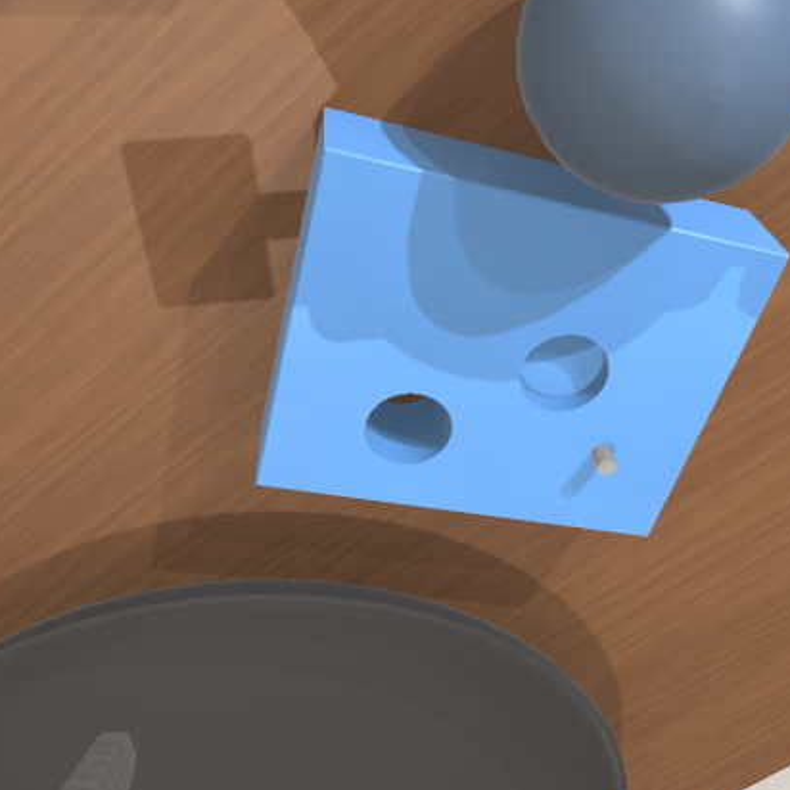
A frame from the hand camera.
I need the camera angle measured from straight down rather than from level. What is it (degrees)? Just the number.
34
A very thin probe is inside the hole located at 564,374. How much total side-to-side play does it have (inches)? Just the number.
0.8
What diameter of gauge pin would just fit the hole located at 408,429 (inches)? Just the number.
0.8
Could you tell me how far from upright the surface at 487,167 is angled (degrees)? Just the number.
0
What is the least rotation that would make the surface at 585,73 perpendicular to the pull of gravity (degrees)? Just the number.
49
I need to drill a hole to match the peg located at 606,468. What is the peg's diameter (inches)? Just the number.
0.2
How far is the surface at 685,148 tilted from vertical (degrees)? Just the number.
67
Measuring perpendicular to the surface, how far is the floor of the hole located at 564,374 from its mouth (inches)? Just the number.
0.2
